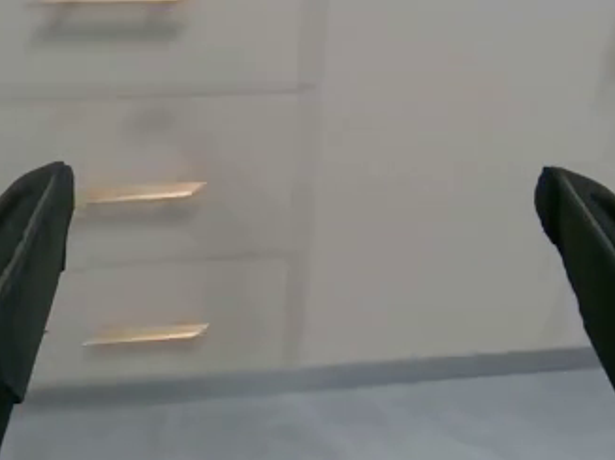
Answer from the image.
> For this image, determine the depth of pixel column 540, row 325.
Roughly 108.2 cm.
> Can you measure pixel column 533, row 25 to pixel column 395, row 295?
roughly 43.3 cm
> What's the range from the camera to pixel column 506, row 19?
About 71.6 cm from the camera.
